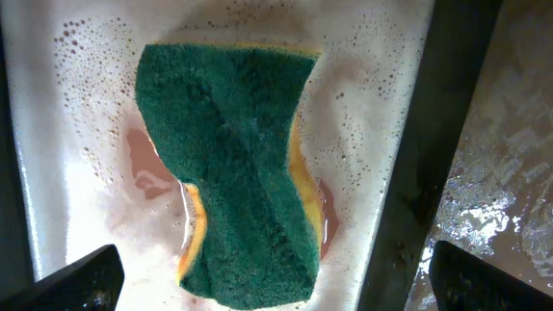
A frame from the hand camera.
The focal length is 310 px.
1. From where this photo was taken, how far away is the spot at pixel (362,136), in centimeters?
14.8 centimeters.
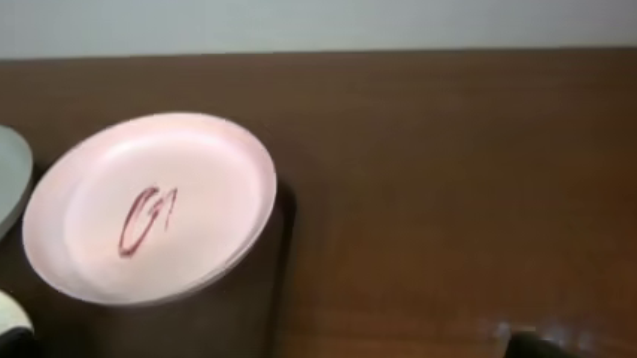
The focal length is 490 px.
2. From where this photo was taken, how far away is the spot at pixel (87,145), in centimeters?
38.7 centimeters.
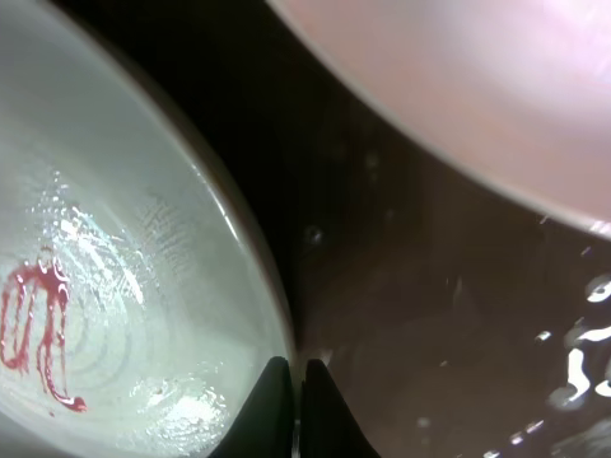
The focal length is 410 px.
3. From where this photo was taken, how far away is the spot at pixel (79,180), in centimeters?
10.2 centimeters.
